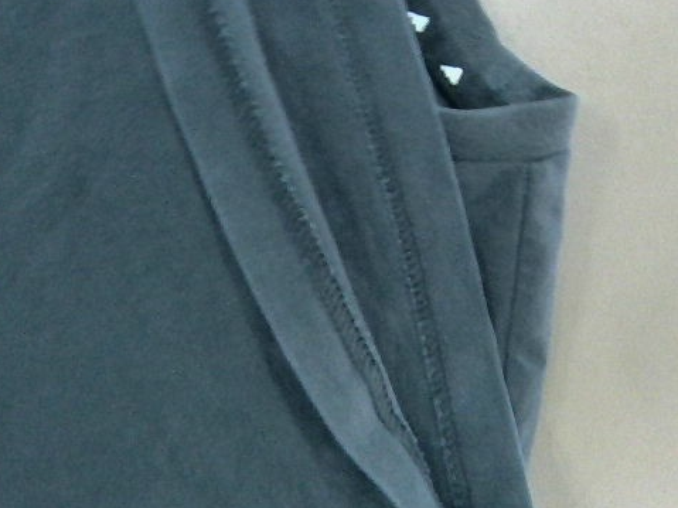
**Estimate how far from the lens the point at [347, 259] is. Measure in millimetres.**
185 millimetres.

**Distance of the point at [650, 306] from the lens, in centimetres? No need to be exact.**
20 centimetres.

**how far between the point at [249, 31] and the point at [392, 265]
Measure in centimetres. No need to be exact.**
8 centimetres.

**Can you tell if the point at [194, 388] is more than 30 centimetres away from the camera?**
No.

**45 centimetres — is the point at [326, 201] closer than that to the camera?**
Yes.

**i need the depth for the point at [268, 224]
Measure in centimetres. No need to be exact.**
18 centimetres.

